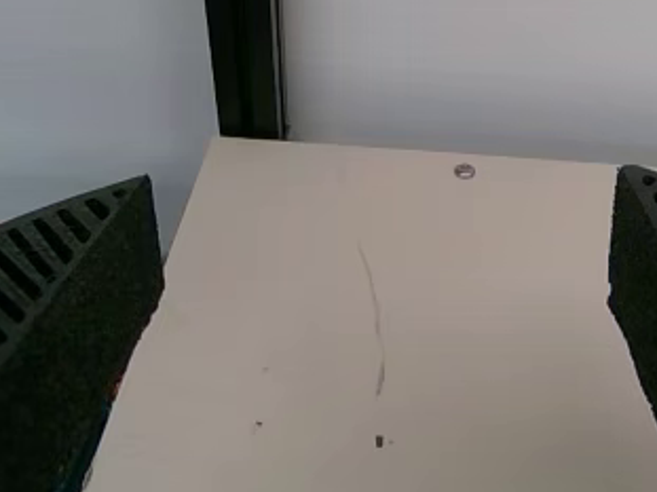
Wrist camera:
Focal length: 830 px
Is point (208, 53) at less than 10 inches from the camera? Write 1 for yes and 0 for no. Answer: 0
Is point (603, 254) at less than 30 inches from the camera? Write 1 for yes and 0 for no. Answer: 1
Is point (15, 174) at less than 10 inches from the camera? Write 1 for yes and 0 for no. Answer: 0
Is point (461, 423) at less than 10 inches from the camera? Write 1 for yes and 0 for no. Answer: 0
Is point (448, 7) at less than 30 inches from the camera? Write 1 for yes and 0 for no. Answer: 1
Is point (328, 490) at less than 6.4 inches from the camera? Write 1 for yes and 0 for no. Answer: 0
how far away is point (453, 427) from the camera in this shot
Measure in inches. Roughly is fine. Number only. Answer: 16
